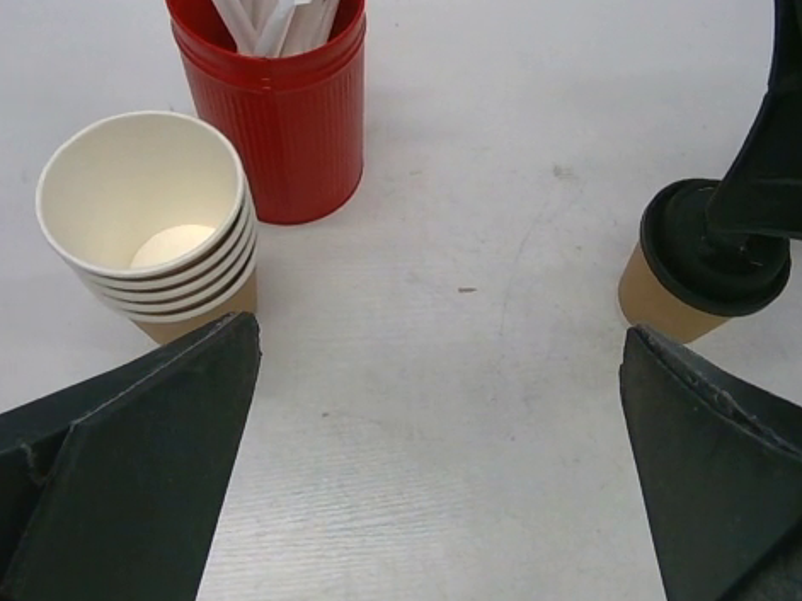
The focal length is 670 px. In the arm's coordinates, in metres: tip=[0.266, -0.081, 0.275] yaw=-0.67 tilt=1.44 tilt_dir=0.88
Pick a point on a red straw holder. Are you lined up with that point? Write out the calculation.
Red straw holder: pixel (276, 96)
Where the gripper would land if lowered straight down: (386, 532)
Error right in the picture ≈ -0.077 m
Error up in the picture ≈ 0.192 m
Picture right, in the arm's axes = (cos(yaw), sin(yaw)) = (cos(-0.67), sin(-0.67)) = (0.784, -0.621)
Picture up, in the arm's axes = (-sin(yaw), cos(yaw)) = (0.621, 0.784)
Move = error right × picture right + error up × picture up = -0.077 × (0.784, -0.621) + 0.192 × (0.621, 0.784) = (0.059, 0.198) m
Target = tip + move = (0.266, -0.081) + (0.059, 0.198) = (0.325, 0.117) m
Distance to move = √(0.059² + 0.198²) = 0.207 m
Lined up (within 0.02 m)? 0.207 ≥ 0.02, so no
